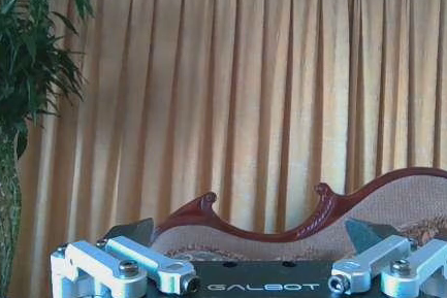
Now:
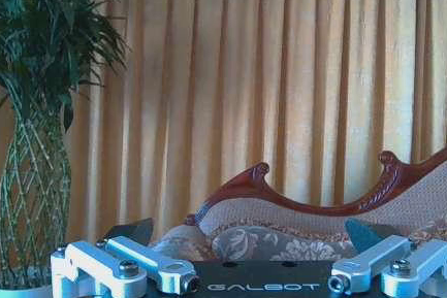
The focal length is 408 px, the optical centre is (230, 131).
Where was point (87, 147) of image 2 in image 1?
[37, 175]
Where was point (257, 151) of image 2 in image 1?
[205, 181]
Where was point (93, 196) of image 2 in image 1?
[41, 224]
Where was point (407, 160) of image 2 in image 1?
[341, 191]
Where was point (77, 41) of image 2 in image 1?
[37, 72]
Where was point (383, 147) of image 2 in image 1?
[320, 180]
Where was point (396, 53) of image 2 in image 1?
[333, 95]
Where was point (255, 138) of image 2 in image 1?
[204, 169]
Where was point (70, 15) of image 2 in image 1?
[32, 48]
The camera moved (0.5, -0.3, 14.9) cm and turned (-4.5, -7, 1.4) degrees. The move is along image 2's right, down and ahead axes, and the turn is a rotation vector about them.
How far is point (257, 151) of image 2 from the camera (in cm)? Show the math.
In image 1: (205, 181)
Lens distortion: small
Without the rotation = (205, 181) rotated by (4.5, 7, -1.4) degrees = (256, 149)
Parallax in y = 149 - 151 = -2 px, too small to triangulate
Estimated depth ≈ 240.5 cm
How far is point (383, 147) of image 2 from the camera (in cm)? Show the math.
In image 1: (320, 180)
Lens distortion: small
Without the rotation = (320, 180) rotated by (4.5, 7, -1.4) degrees = (374, 146)
Parallax in x = 374 - 383 = -9 px, too small to triangulate
Estimated depth ≈ 230.5 cm
